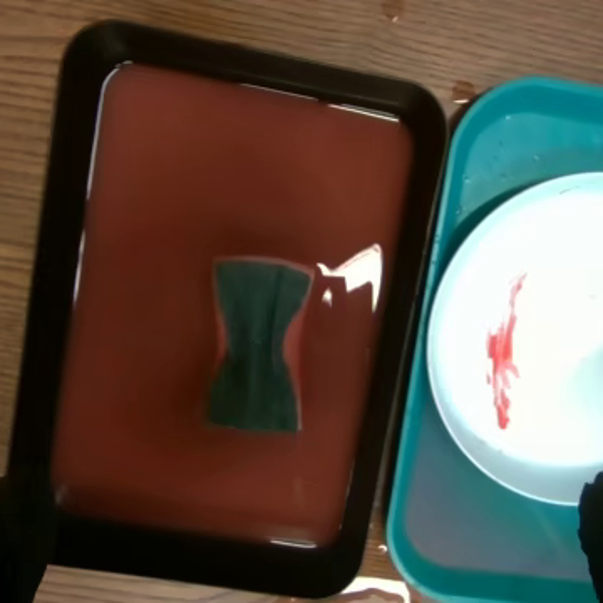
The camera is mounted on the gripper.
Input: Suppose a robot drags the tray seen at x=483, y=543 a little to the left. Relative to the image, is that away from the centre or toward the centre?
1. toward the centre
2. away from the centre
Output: 1. toward the centre
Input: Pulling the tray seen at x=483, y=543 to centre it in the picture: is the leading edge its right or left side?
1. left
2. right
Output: 1. left
